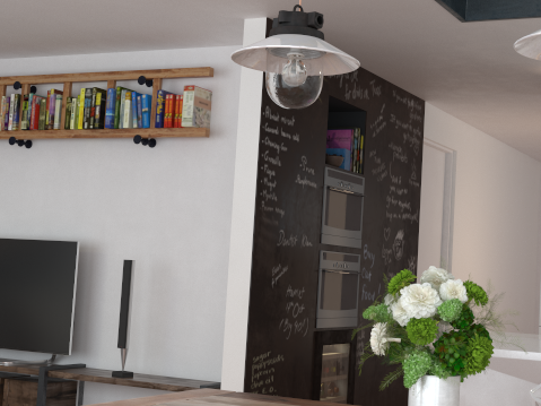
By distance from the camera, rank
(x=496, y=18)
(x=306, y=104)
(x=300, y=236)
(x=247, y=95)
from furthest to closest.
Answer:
(x=300, y=236)
(x=247, y=95)
(x=496, y=18)
(x=306, y=104)

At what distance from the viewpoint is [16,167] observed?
6865 millimetres

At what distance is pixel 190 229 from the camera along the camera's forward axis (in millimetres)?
6147

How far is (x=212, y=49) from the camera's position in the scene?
6191 millimetres

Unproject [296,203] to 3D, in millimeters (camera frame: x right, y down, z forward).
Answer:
(150, 0, 5717)

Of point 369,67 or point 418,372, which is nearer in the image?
point 418,372

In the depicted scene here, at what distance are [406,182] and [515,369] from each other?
313 cm

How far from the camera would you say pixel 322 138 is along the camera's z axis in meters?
6.00

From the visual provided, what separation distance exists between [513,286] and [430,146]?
2.58 meters

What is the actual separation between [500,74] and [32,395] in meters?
3.56

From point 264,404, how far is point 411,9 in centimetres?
260

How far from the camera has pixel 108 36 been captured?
611 centimetres

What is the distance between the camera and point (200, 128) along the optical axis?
236 inches

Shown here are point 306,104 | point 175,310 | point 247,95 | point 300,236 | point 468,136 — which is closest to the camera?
point 306,104

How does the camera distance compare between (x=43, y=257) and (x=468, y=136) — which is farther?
(x=468, y=136)

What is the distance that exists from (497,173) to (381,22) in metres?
4.31

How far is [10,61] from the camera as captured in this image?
6983 millimetres

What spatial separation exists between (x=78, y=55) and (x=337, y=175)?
1.93 meters

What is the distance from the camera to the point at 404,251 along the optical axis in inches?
284

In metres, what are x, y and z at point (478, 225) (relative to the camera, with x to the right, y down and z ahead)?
(1.84, 0.20, 8.78)

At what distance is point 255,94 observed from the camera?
17.6 feet

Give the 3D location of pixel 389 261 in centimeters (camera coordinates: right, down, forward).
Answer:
(83, 41, 695)

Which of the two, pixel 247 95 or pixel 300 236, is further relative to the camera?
pixel 300 236
